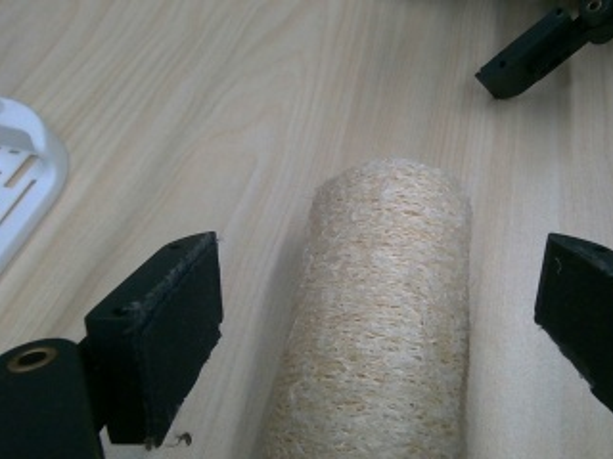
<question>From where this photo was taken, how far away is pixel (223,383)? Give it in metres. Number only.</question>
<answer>0.132</answer>
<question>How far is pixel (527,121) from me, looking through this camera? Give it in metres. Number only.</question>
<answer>0.181</answer>
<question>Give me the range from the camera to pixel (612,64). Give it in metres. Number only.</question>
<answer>0.197</answer>
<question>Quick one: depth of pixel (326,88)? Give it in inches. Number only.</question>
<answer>7.7</answer>
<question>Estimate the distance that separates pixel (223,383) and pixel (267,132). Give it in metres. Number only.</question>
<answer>0.105</answer>
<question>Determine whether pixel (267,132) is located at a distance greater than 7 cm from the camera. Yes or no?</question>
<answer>yes</answer>
